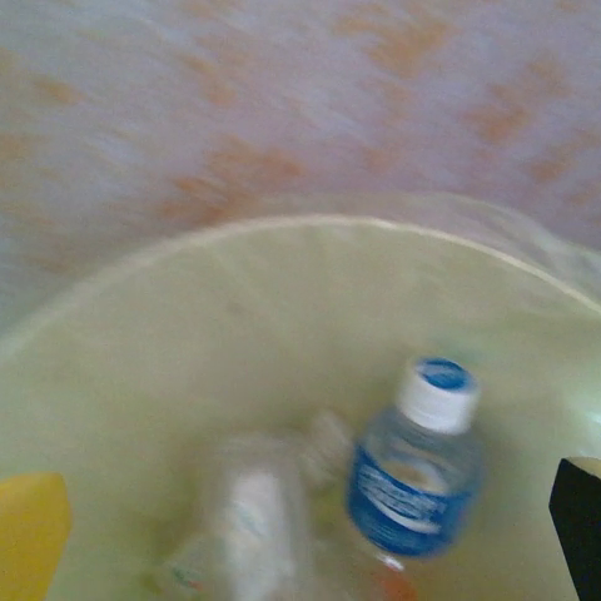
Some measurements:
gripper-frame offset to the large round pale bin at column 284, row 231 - left by 0.8 cm, then up by 2.1 cm, then forward by 9.1 cm
